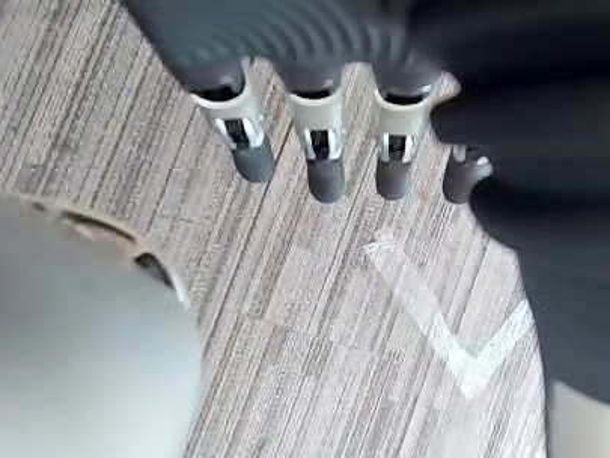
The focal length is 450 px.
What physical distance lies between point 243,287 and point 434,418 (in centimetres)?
43.2

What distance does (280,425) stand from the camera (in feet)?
2.161

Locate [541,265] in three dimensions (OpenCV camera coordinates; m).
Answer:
(0.033, 0.005, 0.059)

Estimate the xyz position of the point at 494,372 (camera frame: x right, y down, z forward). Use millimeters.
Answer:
(370, 281, 835)

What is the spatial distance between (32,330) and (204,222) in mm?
486

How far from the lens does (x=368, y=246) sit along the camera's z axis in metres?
0.710

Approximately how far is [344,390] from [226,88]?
64.6 centimetres

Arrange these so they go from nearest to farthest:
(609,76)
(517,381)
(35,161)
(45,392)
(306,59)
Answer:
1. (609,76)
2. (306,59)
3. (45,392)
4. (35,161)
5. (517,381)

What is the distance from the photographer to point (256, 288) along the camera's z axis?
64.1 centimetres

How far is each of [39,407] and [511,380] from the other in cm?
91.4

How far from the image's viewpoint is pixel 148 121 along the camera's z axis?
58.3 centimetres

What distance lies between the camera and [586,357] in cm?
6.0

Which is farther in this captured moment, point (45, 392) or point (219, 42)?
point (45, 392)

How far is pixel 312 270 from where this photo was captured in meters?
0.673

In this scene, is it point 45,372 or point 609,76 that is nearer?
point 609,76

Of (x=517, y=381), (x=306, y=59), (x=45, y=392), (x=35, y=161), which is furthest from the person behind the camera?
(x=517, y=381)

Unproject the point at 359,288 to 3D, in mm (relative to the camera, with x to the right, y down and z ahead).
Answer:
(86, 94, 706)

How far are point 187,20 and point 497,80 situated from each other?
0.205 feet

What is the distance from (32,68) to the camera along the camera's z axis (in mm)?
539

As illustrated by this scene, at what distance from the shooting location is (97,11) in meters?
0.561

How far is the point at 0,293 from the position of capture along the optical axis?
0.129m

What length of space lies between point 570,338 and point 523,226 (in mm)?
18

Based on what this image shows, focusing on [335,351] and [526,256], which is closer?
[526,256]
